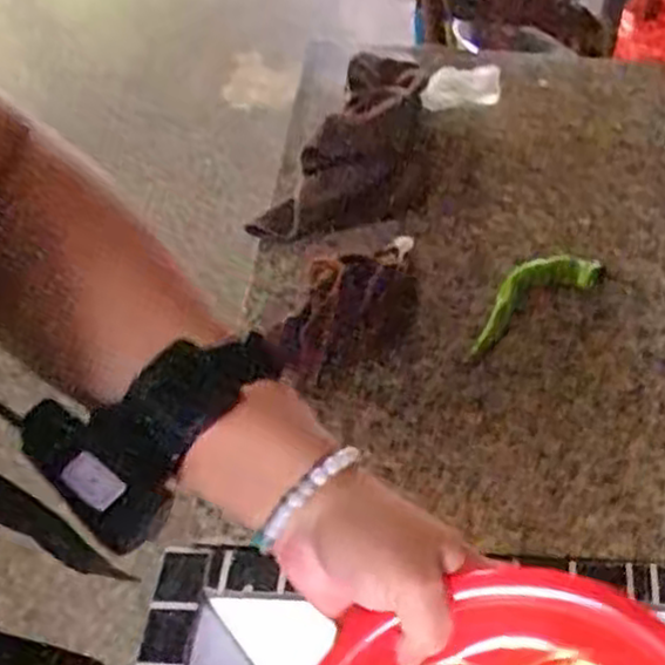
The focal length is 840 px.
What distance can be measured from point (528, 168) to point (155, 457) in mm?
562

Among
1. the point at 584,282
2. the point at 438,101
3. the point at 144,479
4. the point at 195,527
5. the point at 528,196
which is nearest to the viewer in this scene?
the point at 144,479

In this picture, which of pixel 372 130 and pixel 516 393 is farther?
pixel 372 130

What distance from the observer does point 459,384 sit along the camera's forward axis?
0.680 meters

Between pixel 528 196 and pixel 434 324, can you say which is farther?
pixel 528 196

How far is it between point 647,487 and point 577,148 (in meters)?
0.387

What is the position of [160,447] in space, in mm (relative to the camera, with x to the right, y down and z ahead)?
(-73, 52, 389)

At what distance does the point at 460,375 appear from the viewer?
0.683 meters

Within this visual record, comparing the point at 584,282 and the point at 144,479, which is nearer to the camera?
the point at 144,479

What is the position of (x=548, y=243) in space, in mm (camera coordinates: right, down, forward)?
(193, -79, 746)

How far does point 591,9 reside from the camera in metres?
1.135

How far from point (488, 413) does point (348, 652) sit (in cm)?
31.5

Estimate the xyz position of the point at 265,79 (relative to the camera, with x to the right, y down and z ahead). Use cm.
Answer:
(-14.1, -60.5, 227.4)

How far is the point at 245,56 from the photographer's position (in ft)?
8.003

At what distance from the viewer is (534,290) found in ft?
2.343

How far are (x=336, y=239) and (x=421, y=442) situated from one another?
224 mm

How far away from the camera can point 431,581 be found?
1.183 feet

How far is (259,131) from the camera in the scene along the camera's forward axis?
212.0 centimetres

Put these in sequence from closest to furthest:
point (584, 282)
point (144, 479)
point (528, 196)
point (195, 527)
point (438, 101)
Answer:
point (144, 479), point (195, 527), point (584, 282), point (528, 196), point (438, 101)

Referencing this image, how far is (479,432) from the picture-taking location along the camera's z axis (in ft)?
2.123

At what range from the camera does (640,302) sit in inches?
27.46

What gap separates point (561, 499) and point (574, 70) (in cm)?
53.2

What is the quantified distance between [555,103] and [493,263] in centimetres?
24.7
